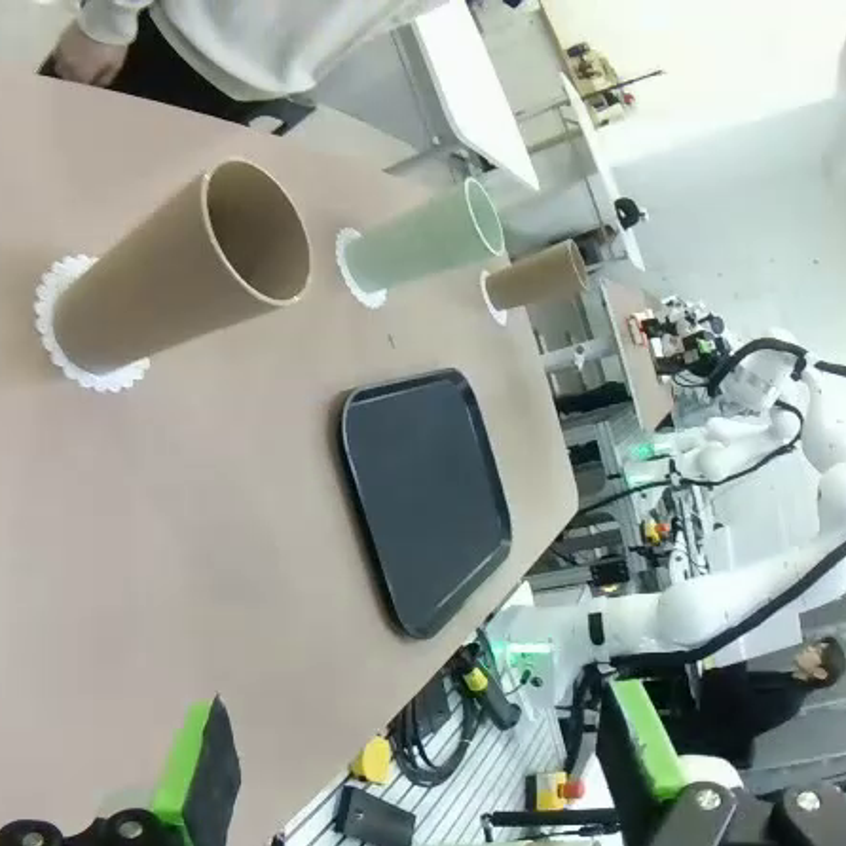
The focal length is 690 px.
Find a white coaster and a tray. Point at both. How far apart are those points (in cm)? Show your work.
White coaster: pixel (65, 270), depth ≈ 41.5 cm
Tray: pixel (416, 441), depth ≈ 77.4 cm
Offset in the image plane ≈ 26.9 cm
Depth offset = 77.4 − 41.5 = 35.9 cm
Total distance = √(offset in the image plane² + depth offset²) = √(26.9² + 35.9²) = 44.9 cm
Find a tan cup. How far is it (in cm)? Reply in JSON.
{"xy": [220, 257], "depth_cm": 31.5}
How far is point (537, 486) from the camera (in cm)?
111.3
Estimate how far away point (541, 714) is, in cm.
128.9
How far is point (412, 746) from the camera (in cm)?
87.1
